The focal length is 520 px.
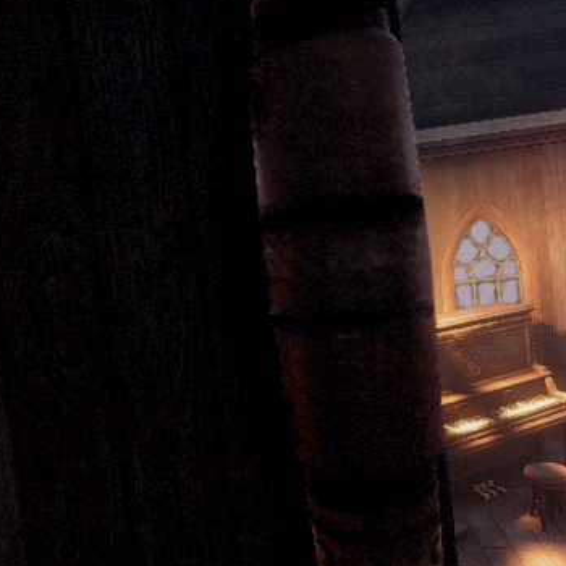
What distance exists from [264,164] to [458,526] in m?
4.99

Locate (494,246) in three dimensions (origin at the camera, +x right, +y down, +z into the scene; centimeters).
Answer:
(1684, -301, 4229)

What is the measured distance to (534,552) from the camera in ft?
14.9

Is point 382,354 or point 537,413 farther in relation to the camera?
point 537,413

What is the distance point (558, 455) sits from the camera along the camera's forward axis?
6.34 m

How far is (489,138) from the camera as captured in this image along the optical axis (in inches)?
263

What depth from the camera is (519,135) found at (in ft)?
21.9

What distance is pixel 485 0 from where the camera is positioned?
6.71 m

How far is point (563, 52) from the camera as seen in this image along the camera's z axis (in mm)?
6692

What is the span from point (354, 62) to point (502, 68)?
23.3ft

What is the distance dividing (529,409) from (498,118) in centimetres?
363

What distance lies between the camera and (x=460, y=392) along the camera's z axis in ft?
17.8

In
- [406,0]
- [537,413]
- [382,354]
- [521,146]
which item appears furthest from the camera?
[521,146]

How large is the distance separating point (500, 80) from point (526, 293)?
2775 mm

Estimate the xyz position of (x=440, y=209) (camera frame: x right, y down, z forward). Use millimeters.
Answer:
(2057, -980, 6879)

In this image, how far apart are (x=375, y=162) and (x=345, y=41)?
0.54 feet

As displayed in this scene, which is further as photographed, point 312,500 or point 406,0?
point 406,0

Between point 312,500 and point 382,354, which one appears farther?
point 312,500

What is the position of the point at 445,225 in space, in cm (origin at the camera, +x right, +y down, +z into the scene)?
(212, -77, 689)

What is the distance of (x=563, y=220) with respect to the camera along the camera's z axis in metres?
6.79

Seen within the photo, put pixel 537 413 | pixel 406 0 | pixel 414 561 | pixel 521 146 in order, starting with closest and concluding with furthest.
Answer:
pixel 414 561
pixel 537 413
pixel 406 0
pixel 521 146

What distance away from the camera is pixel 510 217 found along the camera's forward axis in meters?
6.83

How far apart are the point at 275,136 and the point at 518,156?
692 centimetres
